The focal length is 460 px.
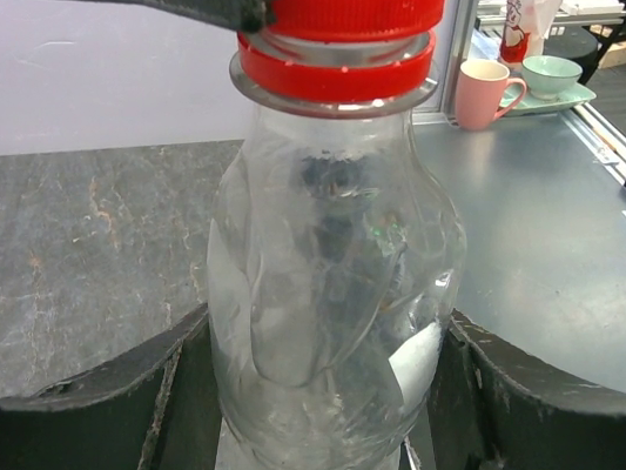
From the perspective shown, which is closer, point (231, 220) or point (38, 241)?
point (231, 220)

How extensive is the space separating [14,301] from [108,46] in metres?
0.419

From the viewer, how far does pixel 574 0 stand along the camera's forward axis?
3.819 feet

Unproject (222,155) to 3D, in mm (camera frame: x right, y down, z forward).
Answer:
(-154, -135, 795)

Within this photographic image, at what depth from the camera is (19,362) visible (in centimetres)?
51.2

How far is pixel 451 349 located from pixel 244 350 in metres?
0.045

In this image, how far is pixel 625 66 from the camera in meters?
2.892

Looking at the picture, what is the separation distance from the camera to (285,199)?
0.077 m

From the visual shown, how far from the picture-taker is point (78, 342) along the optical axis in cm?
52.9

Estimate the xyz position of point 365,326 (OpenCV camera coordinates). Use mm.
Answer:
(9, 16, 80)

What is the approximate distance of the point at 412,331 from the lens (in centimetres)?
9.1

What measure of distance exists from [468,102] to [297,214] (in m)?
0.811

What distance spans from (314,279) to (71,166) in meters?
0.821

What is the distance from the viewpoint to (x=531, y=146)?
794 millimetres

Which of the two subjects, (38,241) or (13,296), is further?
(38,241)

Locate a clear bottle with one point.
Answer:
(325, 309)

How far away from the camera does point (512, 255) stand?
0.605m

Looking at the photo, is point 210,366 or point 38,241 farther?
point 38,241
